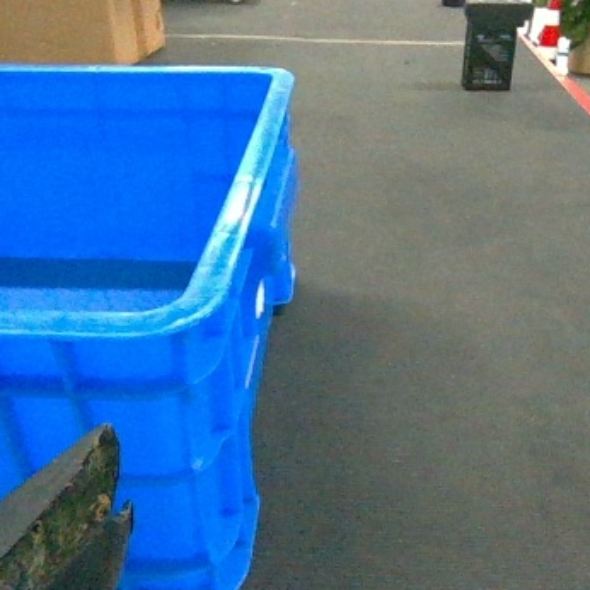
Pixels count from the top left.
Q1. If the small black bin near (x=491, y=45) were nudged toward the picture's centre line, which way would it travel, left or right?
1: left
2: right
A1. 1: left

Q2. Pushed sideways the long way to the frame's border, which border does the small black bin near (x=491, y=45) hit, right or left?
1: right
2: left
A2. 2: left

